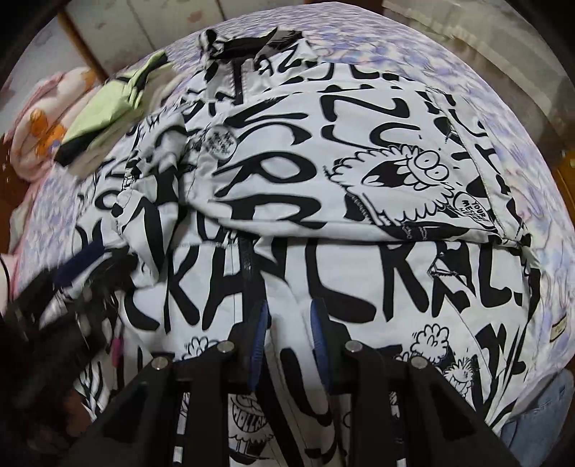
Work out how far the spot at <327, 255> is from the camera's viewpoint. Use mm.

Its depth is about 174 mm.

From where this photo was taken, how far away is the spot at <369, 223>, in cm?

It's 16.3 cm away.

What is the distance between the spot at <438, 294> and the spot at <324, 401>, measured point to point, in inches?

Around 4.5 in, point to point.

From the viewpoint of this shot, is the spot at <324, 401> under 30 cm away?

Yes.

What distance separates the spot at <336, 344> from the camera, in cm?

8.1 cm.

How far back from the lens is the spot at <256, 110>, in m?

The camera is 0.242 m from the spot at <256, 110>.

